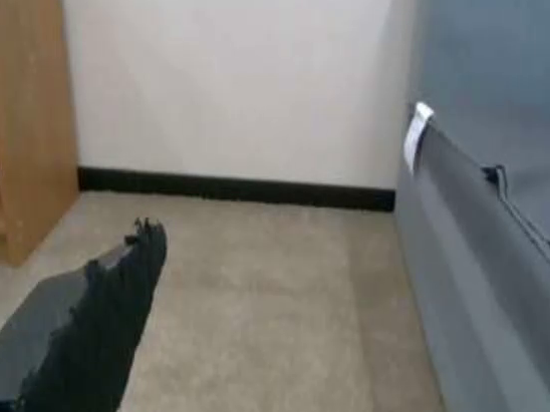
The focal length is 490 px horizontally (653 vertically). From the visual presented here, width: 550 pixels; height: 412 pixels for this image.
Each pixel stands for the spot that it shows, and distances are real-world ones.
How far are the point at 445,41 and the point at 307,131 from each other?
0.390 meters

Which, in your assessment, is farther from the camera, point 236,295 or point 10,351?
point 236,295

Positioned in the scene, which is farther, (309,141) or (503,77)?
(309,141)

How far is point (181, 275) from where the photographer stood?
1052mm

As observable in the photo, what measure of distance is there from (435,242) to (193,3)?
75.0 cm

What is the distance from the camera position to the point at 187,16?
1.242m

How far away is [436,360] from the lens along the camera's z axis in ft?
2.567

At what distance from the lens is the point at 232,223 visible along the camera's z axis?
1.241 meters

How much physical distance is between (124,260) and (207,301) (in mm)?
886

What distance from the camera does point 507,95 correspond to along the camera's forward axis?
107.0 cm

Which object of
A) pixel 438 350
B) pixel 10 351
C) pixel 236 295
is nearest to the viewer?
pixel 10 351

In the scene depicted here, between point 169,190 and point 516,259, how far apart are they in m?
0.994

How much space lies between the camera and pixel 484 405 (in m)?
0.577

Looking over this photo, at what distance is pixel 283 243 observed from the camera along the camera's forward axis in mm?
1180

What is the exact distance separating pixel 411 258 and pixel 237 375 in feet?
1.296

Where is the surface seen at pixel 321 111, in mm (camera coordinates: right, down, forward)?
(124, -182, 1287)

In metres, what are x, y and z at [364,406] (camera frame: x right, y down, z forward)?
(0.144, 0.241, 0.766)

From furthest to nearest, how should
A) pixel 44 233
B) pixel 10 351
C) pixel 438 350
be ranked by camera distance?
pixel 44 233 > pixel 438 350 > pixel 10 351

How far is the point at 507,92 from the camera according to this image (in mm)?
1069

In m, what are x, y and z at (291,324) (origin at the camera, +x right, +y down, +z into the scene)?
(0.033, 0.170, 0.934)

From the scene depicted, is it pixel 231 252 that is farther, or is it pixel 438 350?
pixel 231 252

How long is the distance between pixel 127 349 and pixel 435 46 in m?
1.078

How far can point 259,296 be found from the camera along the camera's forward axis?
100.3 centimetres
